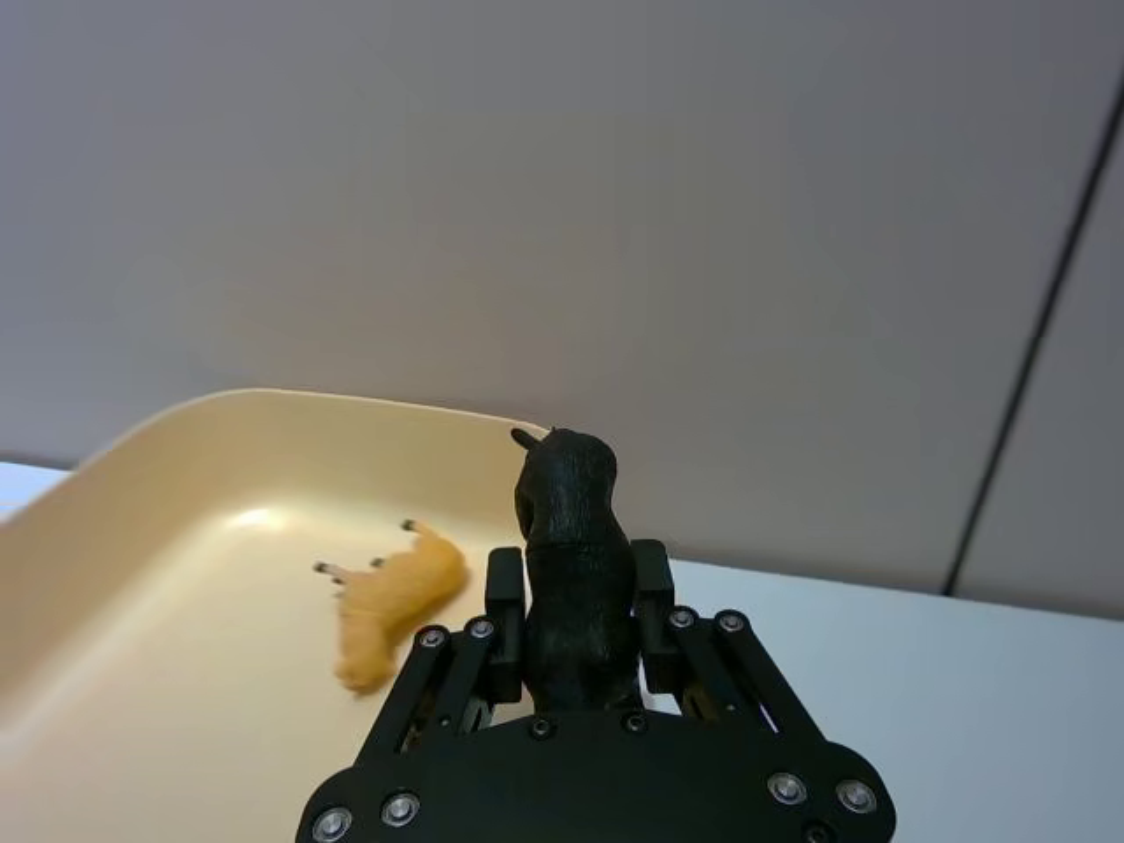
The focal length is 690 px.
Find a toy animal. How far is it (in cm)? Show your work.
Location: (571, 529)
Opposite edges: (527, 571), (633, 565)
Apparent size = sqrt((633 - 527)^2 + (571 - 565)^2) = 106 px
Real size ≈ 2.4 cm
Distance from the camera = focal length * real size / apparent size = 690 * 2.4 / 106 = 15.6 cm
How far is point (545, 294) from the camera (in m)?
0.311
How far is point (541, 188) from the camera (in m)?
0.284
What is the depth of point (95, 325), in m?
0.393
